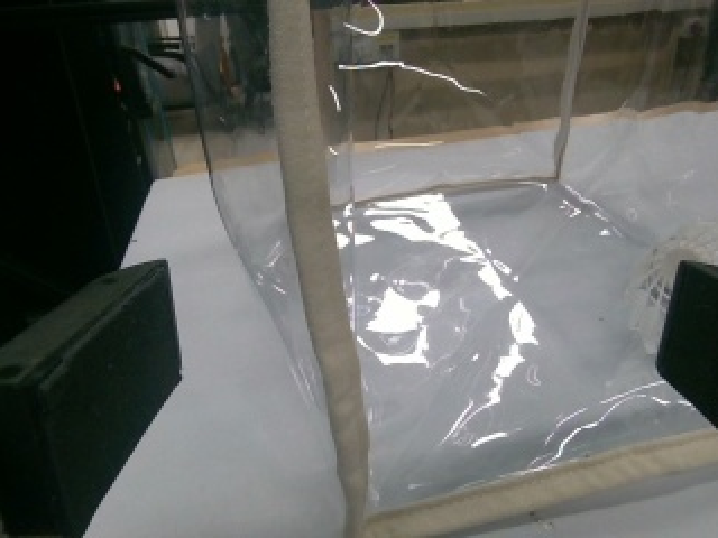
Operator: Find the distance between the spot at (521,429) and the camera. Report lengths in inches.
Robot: ~7 inches
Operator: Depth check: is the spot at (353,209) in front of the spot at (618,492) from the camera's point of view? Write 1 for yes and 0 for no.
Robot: 0
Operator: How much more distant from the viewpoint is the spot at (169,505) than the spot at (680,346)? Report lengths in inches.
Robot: ~3 inches
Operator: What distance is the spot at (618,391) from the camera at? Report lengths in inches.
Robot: ~8 inches
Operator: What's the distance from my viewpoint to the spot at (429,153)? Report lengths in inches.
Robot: ~18 inches
